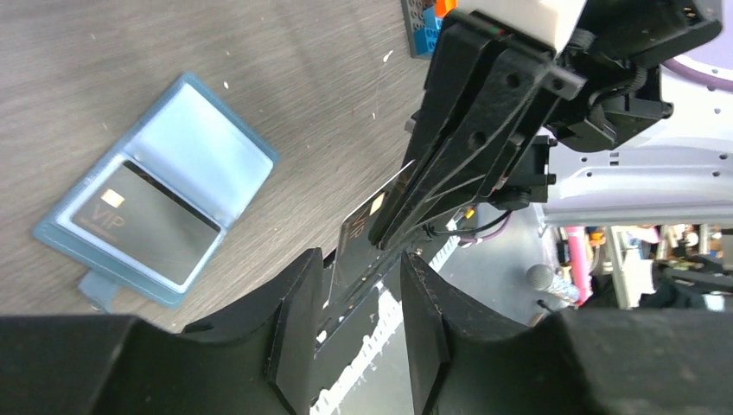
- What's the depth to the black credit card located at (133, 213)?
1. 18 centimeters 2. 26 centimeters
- 2
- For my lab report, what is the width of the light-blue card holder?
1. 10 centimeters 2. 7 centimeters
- 1
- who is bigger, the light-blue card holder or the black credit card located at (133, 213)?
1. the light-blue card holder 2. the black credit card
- 1
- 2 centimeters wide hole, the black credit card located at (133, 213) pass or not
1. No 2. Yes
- 1
